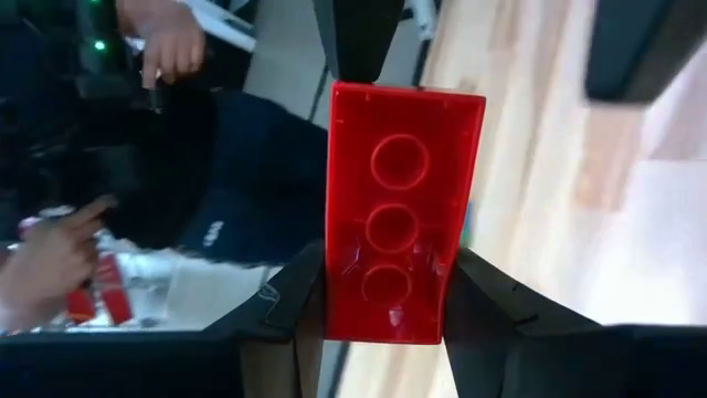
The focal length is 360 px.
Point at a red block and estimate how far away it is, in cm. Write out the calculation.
Location: (403, 132)
Edge pixels: (326, 209), (462, 223)
Size in pixels = sqrt((462 - 326)^2 + (223 - 209)^2) = 137 px
Real size: about 3.1 cm
Depth = focal length * real size / size in pixels = 360 * 3.1 / 137 = 8.1 cm
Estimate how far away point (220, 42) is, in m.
3.603
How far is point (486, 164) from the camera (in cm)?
42.4
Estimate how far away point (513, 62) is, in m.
0.432
